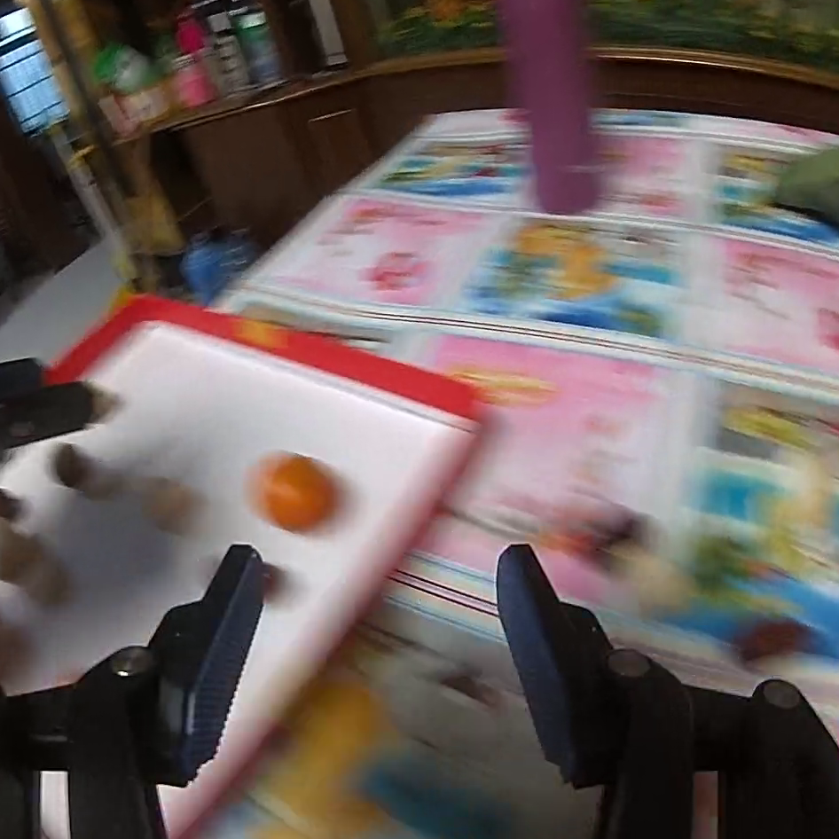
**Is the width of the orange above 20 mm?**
yes

